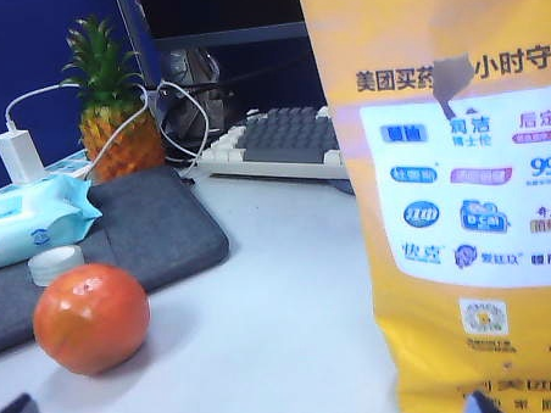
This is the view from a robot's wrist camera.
From the camera's point of view, is the surface at [167, 63] more than 2000 mm away? (Y/N)
Answer:
N
What depth would a depth sensor at the camera report for the surface at [194, 342] (millimeters)?
Answer:
436
how much further back is the surface at [439, 328] compared to the surface at [546, 0]
(in millimeters)
Answer:
100
